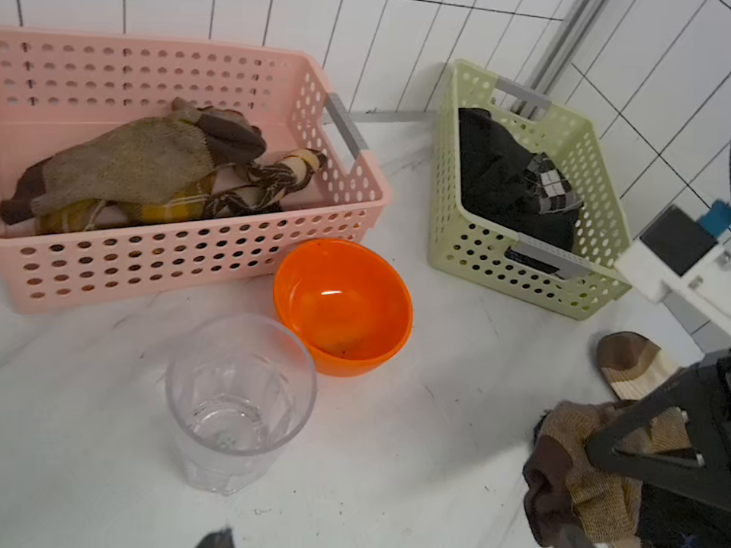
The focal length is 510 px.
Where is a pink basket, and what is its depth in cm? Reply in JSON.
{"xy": [43, 88], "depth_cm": 43.6}
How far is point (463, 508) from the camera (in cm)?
38.8
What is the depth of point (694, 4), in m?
0.635
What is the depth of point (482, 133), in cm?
55.0
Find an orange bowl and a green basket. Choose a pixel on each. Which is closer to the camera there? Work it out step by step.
Orange bowl: pixel (344, 301), depth ≈ 43.6 cm
Green basket: pixel (567, 282), depth ≈ 52.0 cm
Compare the depths: 43.6 < 52.0
Answer: orange bowl
